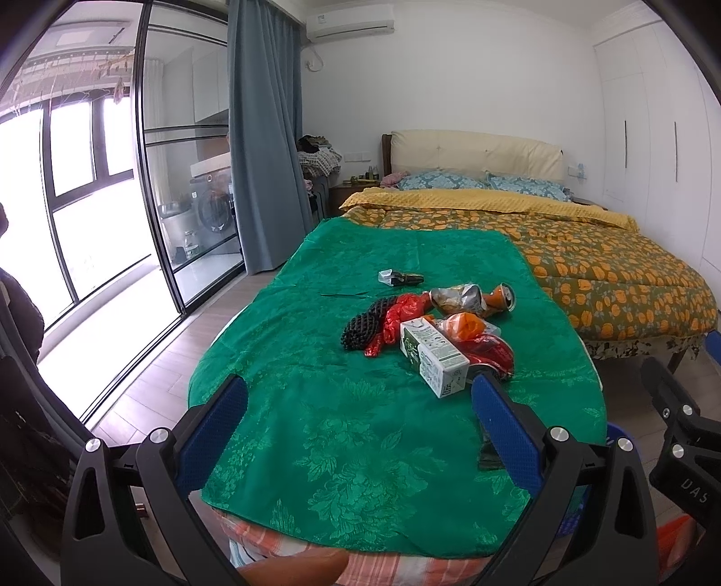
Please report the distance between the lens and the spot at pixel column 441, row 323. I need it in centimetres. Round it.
About 38 cm.
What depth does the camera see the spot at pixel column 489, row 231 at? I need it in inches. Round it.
About 35 in.
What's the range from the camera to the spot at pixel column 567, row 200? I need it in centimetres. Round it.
About 170 cm.
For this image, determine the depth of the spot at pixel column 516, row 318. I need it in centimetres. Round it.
About 46 cm.
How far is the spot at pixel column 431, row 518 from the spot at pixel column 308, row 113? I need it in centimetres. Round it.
About 304 cm.
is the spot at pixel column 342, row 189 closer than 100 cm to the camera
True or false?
False.
